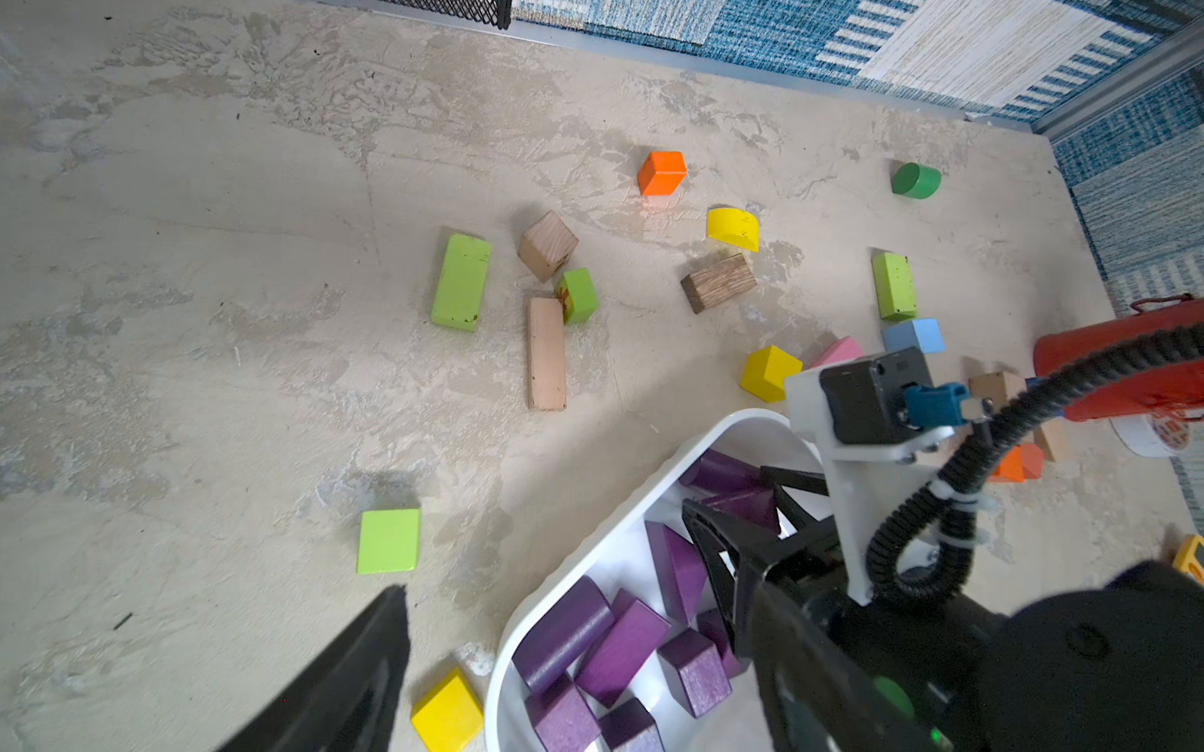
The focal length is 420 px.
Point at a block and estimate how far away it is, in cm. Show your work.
Position in the image: (466, 259)
Opposite edges: (452, 327), (471, 236)
Span in the image = √((471 − 452)² + (327 − 236)²) = 93 px
Real span ≈ 6.2 cm
Distance from the camera = focal length × real span / span in the image = 420 × 6.2 / 93 = 28.0 cm
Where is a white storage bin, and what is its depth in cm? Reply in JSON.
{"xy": [750, 434], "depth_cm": 28.3}
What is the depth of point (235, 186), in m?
0.27
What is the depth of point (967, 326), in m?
0.43
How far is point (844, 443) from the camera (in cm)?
17.2
